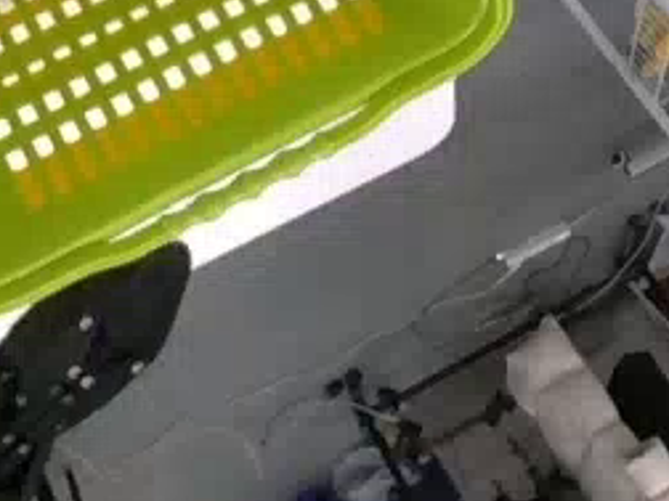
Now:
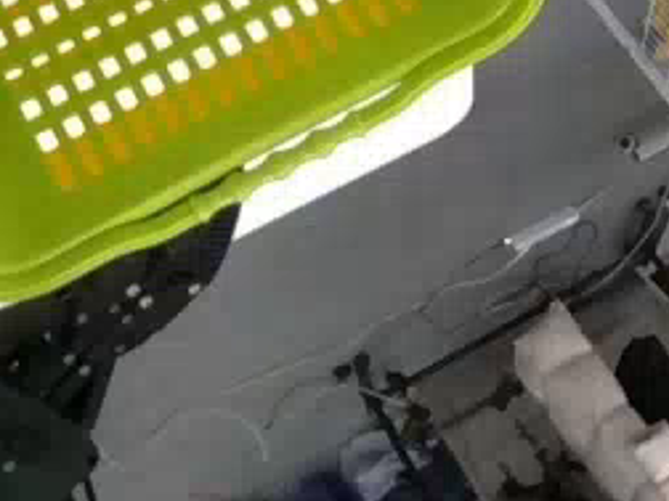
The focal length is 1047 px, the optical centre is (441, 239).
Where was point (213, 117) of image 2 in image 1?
[184, 137]
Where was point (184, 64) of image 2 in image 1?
[154, 84]
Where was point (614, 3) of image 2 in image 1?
[602, 21]
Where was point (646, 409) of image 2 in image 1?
[638, 425]
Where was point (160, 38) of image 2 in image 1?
[131, 58]
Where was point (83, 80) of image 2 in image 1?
[54, 100]
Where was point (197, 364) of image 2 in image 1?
[188, 380]
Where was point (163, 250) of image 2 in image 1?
[134, 268]
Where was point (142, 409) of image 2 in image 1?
[132, 425]
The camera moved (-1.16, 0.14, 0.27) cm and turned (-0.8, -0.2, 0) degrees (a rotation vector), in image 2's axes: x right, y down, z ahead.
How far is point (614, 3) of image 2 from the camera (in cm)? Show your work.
Same point in image 1: (602, 21)
Lens distortion: small
Corrected for the turn = (602, 21) rotated by (0.8, 0.2, 0) degrees = (606, 6)
Disparity in x = 606 − 614 = -8 px, too small to triangulate
Depth ≈ 237.0 cm
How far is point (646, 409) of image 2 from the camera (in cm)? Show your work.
Same point in image 1: (638, 425)
Lens distortion: small
Corrected for the turn = (638, 425) rotated by (0.8, 0.2, 0) degrees = (641, 410)
Disparity in x = 641 − 646 = -5 px, too small to triangulate
Depth ≈ 340.5 cm
